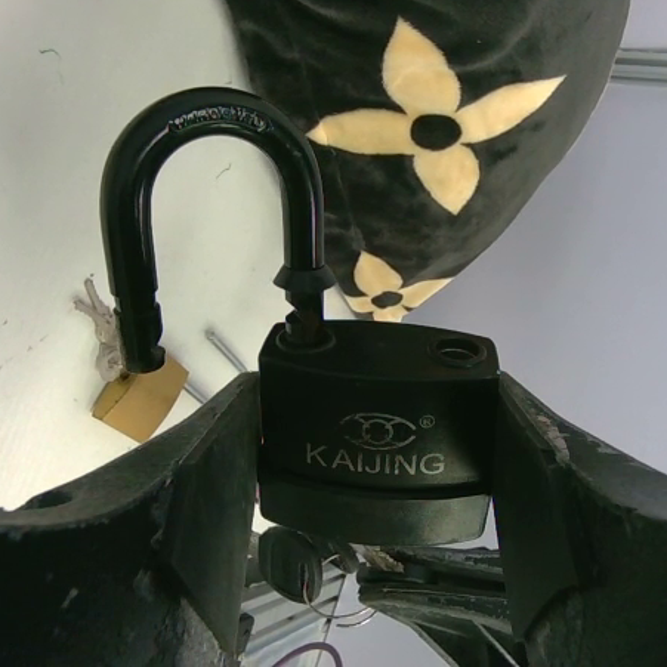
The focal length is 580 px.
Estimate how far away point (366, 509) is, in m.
0.129
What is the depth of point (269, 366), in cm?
12.8
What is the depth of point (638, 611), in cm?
6.1
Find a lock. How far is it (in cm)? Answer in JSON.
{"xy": [379, 416], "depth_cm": 12.3}
